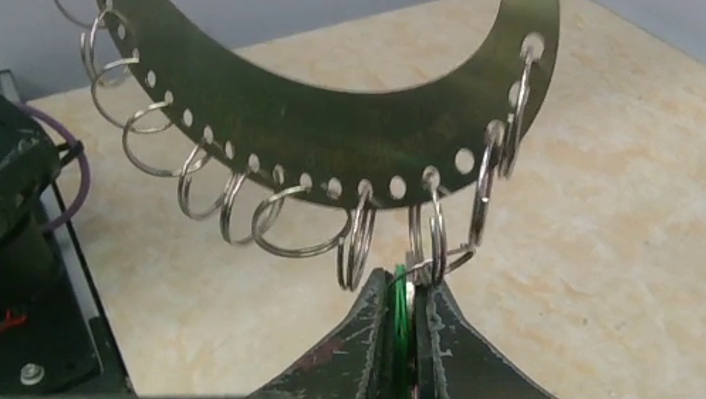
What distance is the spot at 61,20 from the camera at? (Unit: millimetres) Estimated at 662 millimetres.
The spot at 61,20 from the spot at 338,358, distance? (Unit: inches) ~26.5 inches
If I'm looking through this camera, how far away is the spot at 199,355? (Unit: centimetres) Depth: 43.0 centimetres.
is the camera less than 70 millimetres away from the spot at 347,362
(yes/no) no
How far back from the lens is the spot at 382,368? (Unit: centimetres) Its depth is about 9.1 centimetres.
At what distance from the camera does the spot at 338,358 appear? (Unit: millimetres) The camera is 91 millimetres from the spot at 338,358.
